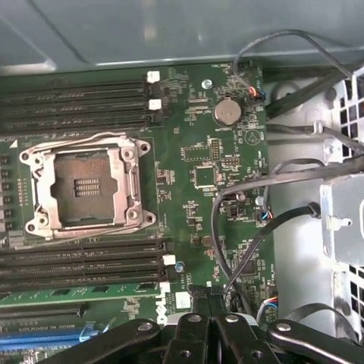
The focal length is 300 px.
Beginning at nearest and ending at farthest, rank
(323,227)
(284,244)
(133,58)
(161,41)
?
1. (323,227)
2. (161,41)
3. (133,58)
4. (284,244)

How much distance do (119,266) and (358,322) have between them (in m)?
0.196

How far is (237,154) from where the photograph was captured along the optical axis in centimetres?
23.5

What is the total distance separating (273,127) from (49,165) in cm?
18.0

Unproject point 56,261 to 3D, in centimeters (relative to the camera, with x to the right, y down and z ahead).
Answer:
(-9.8, 6.3, 23.6)

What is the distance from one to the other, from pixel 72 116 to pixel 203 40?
4.51 inches

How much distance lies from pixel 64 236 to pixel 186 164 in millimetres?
111

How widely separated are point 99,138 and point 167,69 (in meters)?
0.076

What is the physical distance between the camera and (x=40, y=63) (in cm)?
22.8

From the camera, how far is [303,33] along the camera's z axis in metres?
0.198

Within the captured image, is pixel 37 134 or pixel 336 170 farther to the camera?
pixel 37 134

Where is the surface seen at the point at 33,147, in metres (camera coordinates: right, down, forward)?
(-0.116, -0.027, 0.237)

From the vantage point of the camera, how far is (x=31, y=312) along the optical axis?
232 mm

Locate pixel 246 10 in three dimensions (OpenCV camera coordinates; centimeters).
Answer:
(3.7, -9.7, 16.8)

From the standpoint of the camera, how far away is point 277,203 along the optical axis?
247 mm

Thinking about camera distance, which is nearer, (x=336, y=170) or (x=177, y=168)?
(x=336, y=170)

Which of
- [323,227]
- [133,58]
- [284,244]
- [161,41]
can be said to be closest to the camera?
[323,227]

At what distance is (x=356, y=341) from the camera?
23.1 cm

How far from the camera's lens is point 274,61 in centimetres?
23.7

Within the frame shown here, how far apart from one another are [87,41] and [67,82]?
0.052m

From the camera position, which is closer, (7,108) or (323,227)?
(323,227)

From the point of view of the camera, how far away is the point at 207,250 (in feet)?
0.774

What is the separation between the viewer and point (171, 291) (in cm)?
23.7
